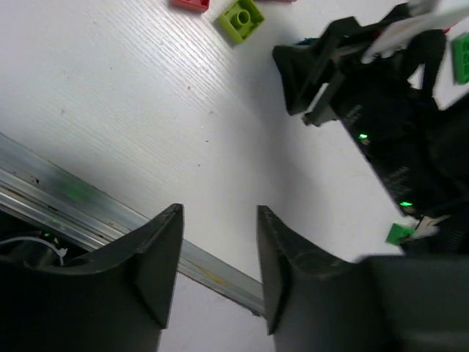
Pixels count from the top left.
Relative to the TCP, is the yellow-green square brick at pixel <242, 17> off to the right? Reply YES or NO. -> YES
If the hand keeps moving straight where it points, how far until the fingertips are level with the yellow-green square brick at pixel <242, 17>? Reply in plain English. -> The yellow-green square brick at pixel <242, 17> lies ahead of the gripper tips, along the gripper axis, by 0.216 m.
